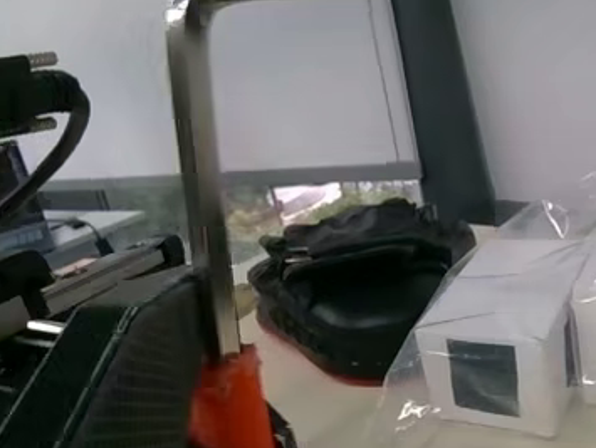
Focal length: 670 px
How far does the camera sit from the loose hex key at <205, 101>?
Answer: 10.3 centimetres
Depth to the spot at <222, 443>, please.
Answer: 11.2 centimetres
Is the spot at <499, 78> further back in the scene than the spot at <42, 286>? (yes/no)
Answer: yes
